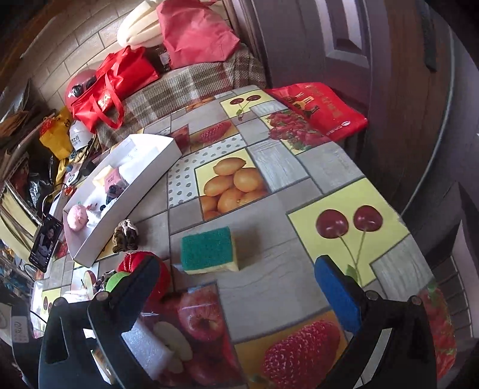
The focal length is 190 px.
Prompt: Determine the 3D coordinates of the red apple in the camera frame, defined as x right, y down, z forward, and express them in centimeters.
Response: (-8.2, 8.9, 17.9)

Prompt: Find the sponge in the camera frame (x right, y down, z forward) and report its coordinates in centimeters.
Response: (-2.9, 4.9, 18.4)

